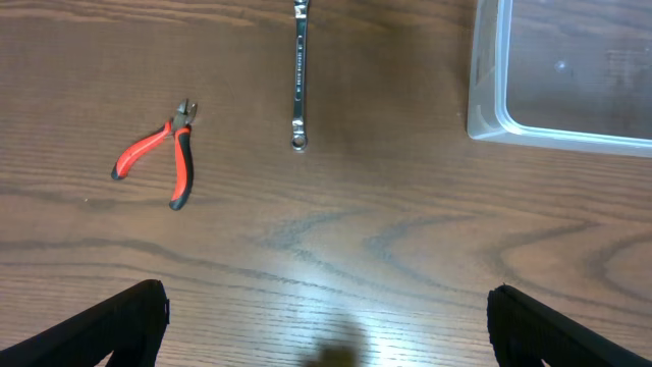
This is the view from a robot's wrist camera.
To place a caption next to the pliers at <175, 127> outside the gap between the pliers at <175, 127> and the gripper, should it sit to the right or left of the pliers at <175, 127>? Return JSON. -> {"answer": "left"}
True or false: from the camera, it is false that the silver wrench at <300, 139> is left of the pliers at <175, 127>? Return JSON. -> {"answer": "true"}
